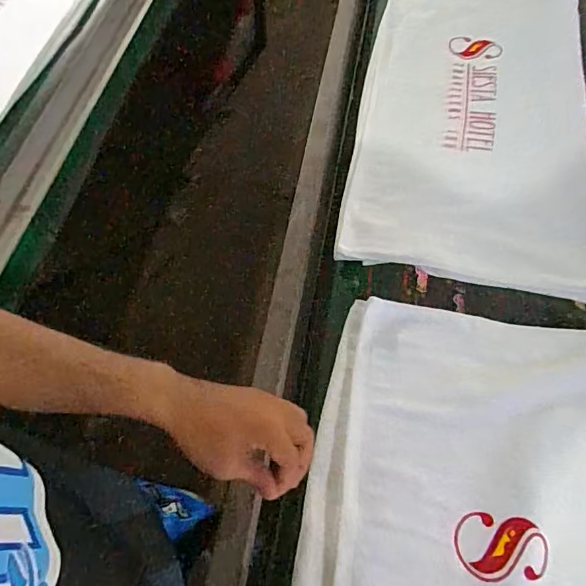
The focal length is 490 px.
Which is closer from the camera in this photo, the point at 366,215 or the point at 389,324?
the point at 389,324

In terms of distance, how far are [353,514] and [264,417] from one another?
0.492ft

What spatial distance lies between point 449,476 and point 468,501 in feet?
0.09

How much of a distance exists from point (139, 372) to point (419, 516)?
305 millimetres

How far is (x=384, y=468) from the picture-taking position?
50.7 cm

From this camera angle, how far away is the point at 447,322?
0.59 metres

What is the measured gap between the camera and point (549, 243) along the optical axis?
0.65m

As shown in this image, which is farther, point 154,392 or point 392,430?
point 392,430

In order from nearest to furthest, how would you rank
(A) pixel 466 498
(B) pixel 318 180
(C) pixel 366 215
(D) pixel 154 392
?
(D) pixel 154 392, (A) pixel 466 498, (C) pixel 366 215, (B) pixel 318 180

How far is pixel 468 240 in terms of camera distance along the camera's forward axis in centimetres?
65.9

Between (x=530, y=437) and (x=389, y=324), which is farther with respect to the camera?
(x=389, y=324)

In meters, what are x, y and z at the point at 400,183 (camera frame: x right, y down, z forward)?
(0.157, -0.160, 0.709)

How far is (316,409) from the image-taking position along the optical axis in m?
0.55

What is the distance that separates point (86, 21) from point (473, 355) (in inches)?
36.64

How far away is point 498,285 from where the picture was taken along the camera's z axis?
0.63 metres

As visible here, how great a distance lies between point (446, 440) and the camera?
51.4 cm

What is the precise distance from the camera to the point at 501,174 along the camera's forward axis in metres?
0.71

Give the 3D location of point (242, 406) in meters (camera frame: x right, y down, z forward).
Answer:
(-0.044, 0.100, 0.434)

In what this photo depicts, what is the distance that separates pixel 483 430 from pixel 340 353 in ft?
0.58

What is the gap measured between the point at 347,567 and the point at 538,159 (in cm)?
62.1

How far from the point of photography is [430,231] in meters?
0.66

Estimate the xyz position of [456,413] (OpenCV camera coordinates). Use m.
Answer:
(0.179, 0.132, 0.527)

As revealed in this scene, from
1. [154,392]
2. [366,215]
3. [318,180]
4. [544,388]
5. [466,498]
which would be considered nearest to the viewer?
[154,392]
